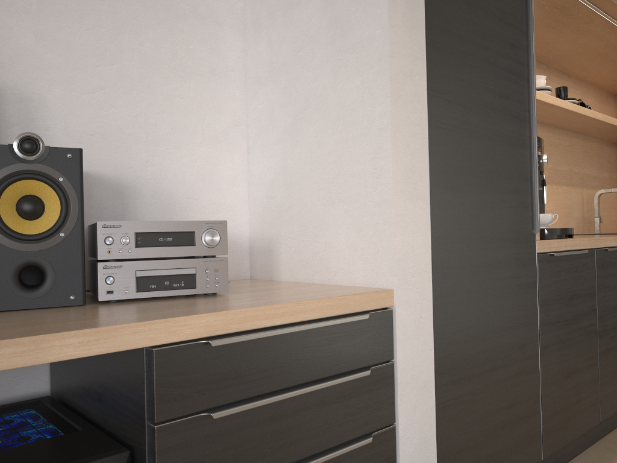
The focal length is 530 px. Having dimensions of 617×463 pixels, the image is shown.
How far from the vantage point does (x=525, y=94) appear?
1.77m

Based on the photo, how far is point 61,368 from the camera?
1.21m

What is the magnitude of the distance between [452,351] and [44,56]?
51.3 inches

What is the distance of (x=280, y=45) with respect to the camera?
1.61m

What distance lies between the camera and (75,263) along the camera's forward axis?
1.10 metres

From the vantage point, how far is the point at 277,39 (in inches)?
63.7

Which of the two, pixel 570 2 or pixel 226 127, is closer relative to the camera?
pixel 226 127

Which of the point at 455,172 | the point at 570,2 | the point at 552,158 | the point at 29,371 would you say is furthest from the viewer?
the point at 552,158

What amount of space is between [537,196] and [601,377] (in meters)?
0.88

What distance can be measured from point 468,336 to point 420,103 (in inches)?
25.8

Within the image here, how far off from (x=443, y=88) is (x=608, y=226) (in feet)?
9.79

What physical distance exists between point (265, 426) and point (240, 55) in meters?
1.19

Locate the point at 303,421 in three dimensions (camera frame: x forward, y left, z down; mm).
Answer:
(1092, 10, 387)

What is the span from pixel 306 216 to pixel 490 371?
71 cm

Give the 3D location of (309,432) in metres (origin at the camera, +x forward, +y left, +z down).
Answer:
(1.10, 0.00, 0.41)

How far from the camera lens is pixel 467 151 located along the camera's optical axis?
1.52 m

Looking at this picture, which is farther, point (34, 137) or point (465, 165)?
point (465, 165)

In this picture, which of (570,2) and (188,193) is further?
(570,2)

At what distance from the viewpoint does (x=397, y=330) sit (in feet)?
4.24

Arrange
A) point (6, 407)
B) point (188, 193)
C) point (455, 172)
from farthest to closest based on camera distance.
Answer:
point (188, 193), point (455, 172), point (6, 407)

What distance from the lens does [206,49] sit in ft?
5.41

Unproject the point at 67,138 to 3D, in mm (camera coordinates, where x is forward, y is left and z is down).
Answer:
(1368, 618, -238)

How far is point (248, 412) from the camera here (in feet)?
3.29
